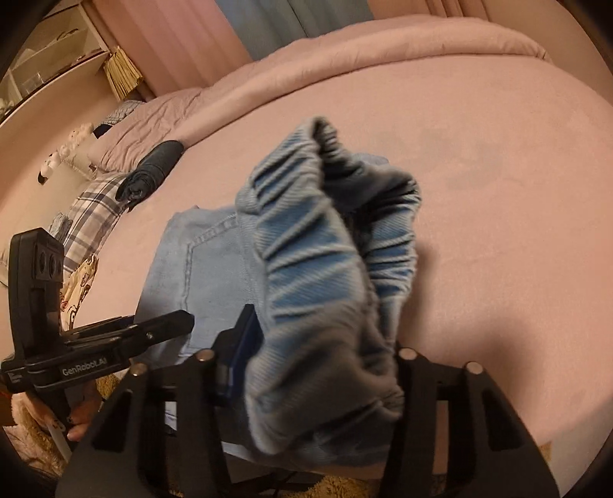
**In this picture, how far from the camera is point <439, 260>? Give it in cm.**
11.6 cm

**Does point <196, 169> appear closer to the camera than point <220, 117> in this picture? Write 1 for yes and 0 for no.**
1

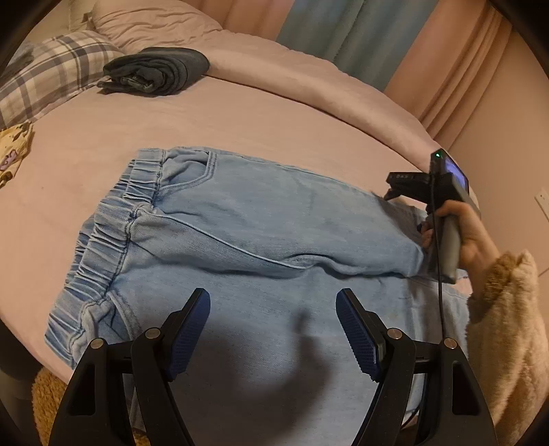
**In this picture, how far from the camera is point <198, 249>? Give it in cm.**
13.5 cm

**Does point <384, 138> appear closer to the camera than point <367, 178> in this picture? Write 1 for yes and 0 for no.**
0

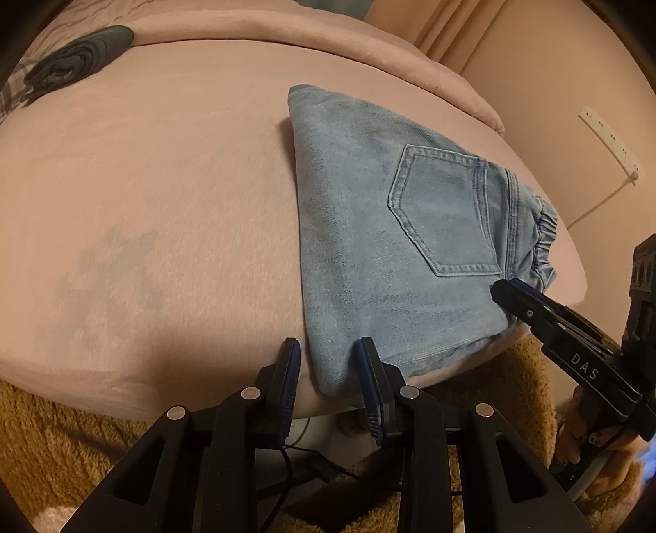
**In this picture, how far from the camera is point <198, 305>? Give it in cm.**
10.2 cm

**Does point <209, 233> appear closer to the camera than point <421, 242> in this picture? Write 1 for yes and 0 for no.**
1

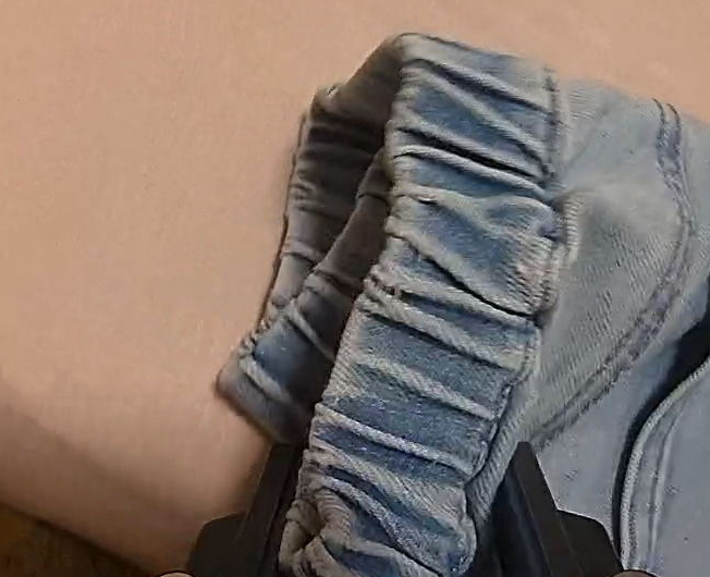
**In this picture, how far from the camera is point <53, 382>? Give it in cm.**
11.9 cm

**Does point <570, 344> appear closer to the camera than point <2, 28> in this picture? Write 1 for yes and 0 for no.**
1

